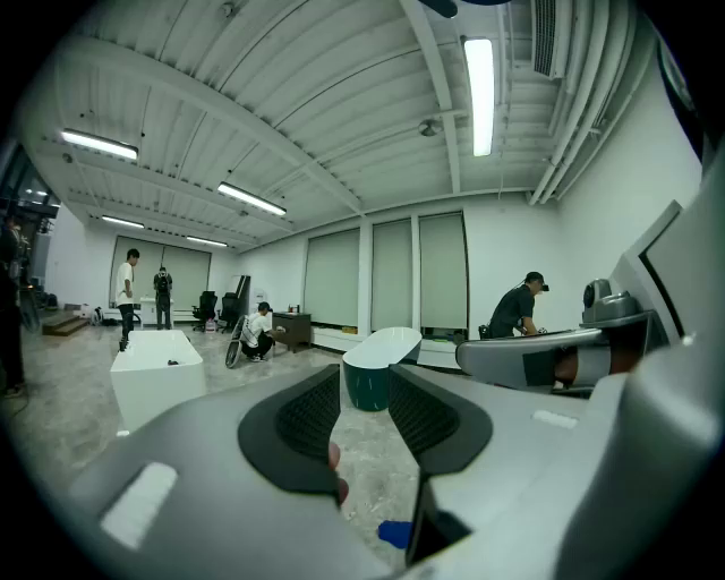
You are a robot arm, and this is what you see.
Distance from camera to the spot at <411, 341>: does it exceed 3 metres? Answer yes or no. No
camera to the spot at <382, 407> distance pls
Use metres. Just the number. 1.41
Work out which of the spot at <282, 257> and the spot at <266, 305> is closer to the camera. spot at <266, 305>
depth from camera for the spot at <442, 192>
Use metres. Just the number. 2.34
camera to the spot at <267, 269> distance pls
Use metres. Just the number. 4.51
